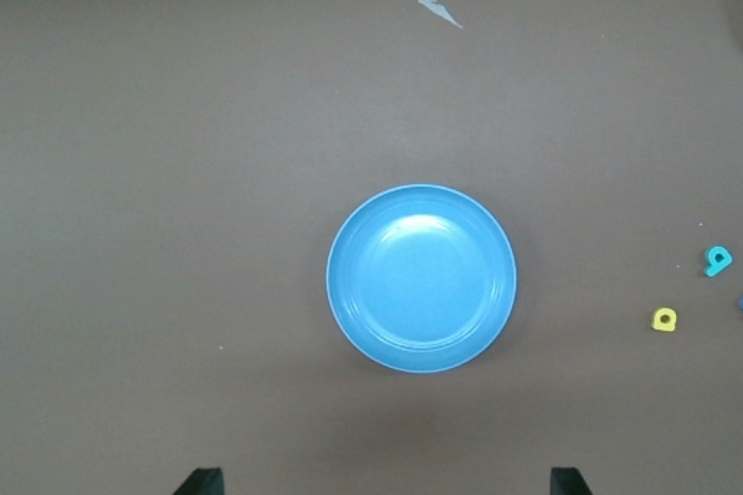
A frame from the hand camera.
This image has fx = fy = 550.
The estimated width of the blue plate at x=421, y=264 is 196mm.
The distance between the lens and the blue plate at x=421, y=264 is 592mm.
